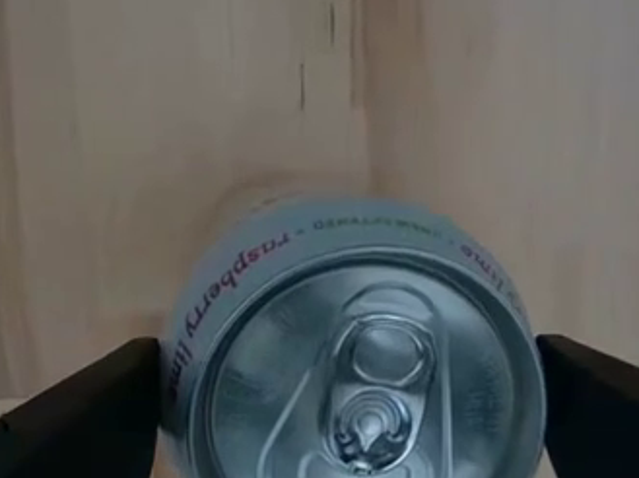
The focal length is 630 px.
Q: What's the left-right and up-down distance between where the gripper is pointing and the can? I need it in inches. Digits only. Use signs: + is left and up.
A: -0.1, -0.2
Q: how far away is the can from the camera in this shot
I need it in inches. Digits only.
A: 4.4
